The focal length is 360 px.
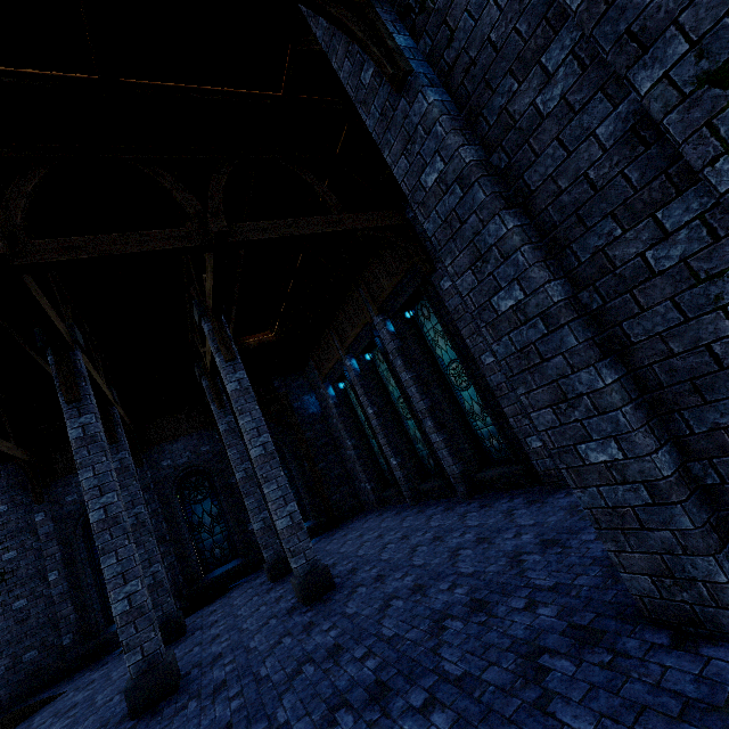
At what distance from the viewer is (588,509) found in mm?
3209

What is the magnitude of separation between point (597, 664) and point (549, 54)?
4.72 m

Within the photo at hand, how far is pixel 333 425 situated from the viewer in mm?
16625

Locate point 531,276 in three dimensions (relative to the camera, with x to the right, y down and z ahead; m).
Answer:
(1.40, -0.74, 3.05)

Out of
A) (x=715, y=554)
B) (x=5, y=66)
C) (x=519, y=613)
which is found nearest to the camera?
(x=715, y=554)

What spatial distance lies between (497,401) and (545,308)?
5.68 m

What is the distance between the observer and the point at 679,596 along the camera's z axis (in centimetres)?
276

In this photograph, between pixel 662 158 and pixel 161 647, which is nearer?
pixel 662 158

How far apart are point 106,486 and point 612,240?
8.57 meters

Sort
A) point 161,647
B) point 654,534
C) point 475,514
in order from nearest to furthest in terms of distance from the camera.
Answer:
point 654,534 < point 161,647 < point 475,514

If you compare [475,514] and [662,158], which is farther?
[475,514]

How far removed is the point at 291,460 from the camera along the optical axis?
15.8 meters

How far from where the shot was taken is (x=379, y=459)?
14.6 meters

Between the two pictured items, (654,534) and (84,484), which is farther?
(84,484)

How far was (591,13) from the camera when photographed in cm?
225

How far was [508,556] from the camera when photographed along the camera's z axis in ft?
17.7

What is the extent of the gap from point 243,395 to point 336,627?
500 centimetres

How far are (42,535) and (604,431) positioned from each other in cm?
1624

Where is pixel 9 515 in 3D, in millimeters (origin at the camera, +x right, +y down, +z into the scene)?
(-11598, 4933, 11914)

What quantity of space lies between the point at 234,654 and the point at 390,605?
332 centimetres

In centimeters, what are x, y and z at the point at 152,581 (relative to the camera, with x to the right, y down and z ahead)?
(-566, 578, 970)

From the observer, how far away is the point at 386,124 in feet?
13.1

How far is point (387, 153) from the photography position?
4.09 metres
